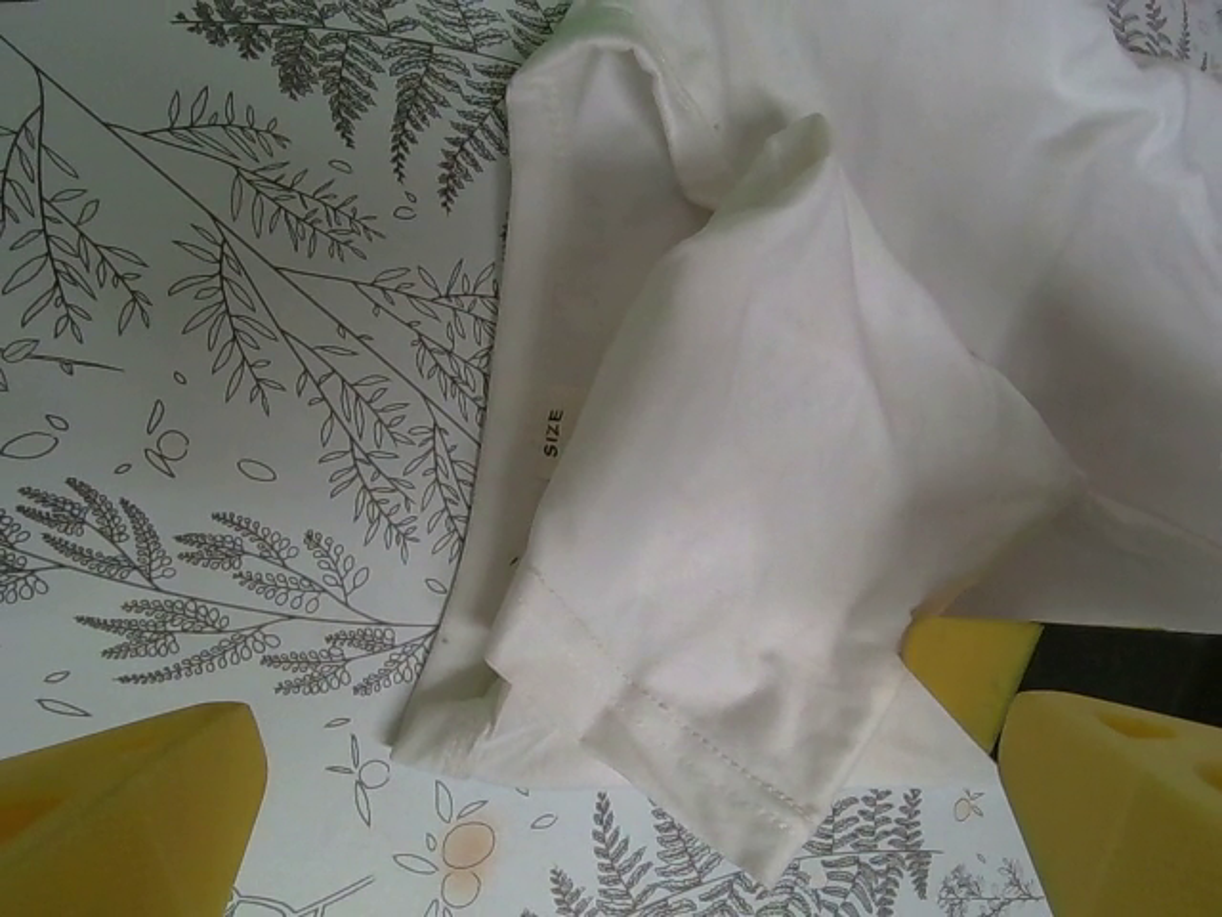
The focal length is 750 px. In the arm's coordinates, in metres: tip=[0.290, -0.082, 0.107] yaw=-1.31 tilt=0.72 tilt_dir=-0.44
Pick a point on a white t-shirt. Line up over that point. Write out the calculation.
White t-shirt: at (764, 478)
Where the gripper would land: (435, 634)
Error right in the picture ≈ 0.083 m
Error up in the picture ≈ 0.037 m
Picture right, in the arm's axes = (cos(yaw), sin(yaw)) = (cos(-1.31), sin(-1.31)) = (0.258, -0.966)
Picture up, in the arm's axes = (-sin(yaw), cos(yaw)) = (0.966, 0.258)
Move = error right × picture right + error up × picture up = 0.083 × (0.258, -0.966) + 0.037 × (0.966, 0.258) = (0.057, -0.071) m
Goal = tip + move = (0.290, -0.082) + (0.057, -0.071) = (0.347, -0.153) m
Distance to move = √(0.057² + (-0.071)²) = 0.091 m
Lined up already (within 0.02 m)? 0.091 ≥ 0.02, so no
